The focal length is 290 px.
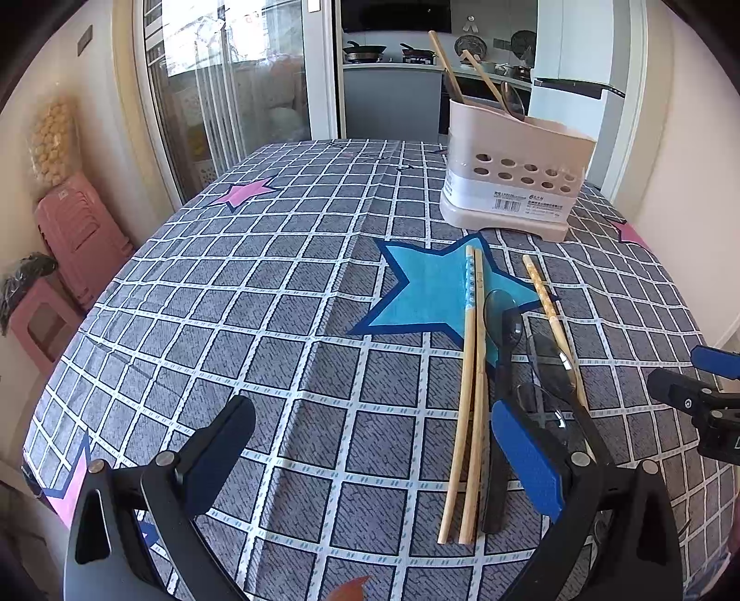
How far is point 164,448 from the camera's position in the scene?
13.3cm

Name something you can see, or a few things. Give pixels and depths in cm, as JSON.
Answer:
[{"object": "grey checked cloth", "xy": [259, 287], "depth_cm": 22.8}, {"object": "single patterned chopstick", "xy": [551, 315], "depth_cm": 19.6}, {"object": "beige utensil holder", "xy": [514, 180], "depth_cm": 23.2}]

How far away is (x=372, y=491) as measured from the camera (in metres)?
0.127

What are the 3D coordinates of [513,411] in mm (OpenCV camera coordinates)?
(49, 34, 89)

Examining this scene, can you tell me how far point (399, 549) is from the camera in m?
0.104

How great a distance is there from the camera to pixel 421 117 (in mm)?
1576

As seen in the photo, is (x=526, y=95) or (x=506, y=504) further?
(x=526, y=95)

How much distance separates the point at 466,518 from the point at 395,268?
0.192 meters

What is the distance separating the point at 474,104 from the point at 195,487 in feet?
1.154

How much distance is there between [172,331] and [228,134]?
71.5cm

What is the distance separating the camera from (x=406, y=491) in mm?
126

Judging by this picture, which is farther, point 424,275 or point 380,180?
point 380,180

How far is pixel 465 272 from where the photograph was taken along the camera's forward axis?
0.774ft

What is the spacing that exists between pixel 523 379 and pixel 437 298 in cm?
8.9

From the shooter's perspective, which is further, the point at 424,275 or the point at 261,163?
the point at 261,163

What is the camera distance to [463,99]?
0.721 ft

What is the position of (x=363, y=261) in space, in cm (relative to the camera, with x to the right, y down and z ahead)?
(-0.9, -4.8, 24.5)

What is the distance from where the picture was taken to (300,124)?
24.38 inches
